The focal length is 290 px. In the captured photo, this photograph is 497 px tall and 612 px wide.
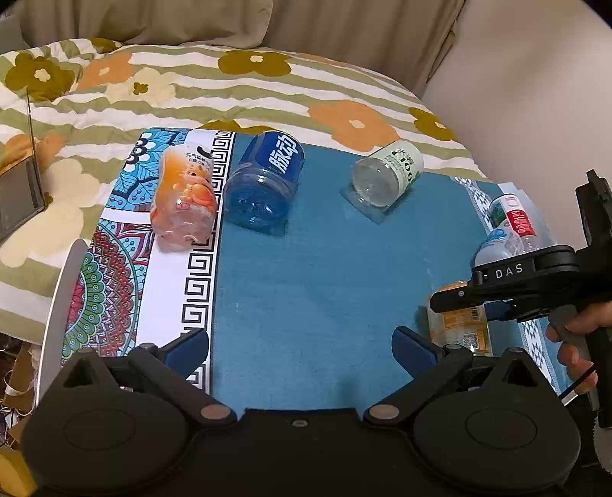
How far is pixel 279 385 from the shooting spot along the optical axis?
21.3 centimetres

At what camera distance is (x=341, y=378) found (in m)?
0.228

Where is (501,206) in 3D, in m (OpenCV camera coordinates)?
(0.334, -0.099, 0.381)

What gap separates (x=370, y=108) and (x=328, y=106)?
6.87 inches

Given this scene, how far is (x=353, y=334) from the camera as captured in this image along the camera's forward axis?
0.251 meters

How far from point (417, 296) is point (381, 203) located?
117 mm

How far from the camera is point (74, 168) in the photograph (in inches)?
18.66

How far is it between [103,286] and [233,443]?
0.223m

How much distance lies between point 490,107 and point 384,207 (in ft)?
3.401

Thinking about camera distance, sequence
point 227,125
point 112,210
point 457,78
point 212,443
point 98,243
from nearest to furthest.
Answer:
point 212,443
point 98,243
point 112,210
point 227,125
point 457,78

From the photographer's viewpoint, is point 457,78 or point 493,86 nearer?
point 493,86

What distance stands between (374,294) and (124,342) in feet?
0.773

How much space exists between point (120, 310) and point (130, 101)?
74.9cm

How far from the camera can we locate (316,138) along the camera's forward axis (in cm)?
69.7

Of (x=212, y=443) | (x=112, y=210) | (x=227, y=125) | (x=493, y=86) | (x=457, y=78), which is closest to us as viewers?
(x=212, y=443)

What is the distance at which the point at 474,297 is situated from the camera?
18.4cm

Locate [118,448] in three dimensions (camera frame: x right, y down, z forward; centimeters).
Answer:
(-3.8, 3.8, 4.1)

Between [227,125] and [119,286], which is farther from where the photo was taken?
[227,125]

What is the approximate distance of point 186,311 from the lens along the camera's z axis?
0.223m

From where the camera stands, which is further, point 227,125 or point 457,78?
point 457,78

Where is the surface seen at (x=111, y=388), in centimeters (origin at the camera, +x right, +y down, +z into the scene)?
(-5.2, 3.4, 6.0)

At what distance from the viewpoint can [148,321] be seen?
0.209 m

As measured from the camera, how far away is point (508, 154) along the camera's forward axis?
0.824 m
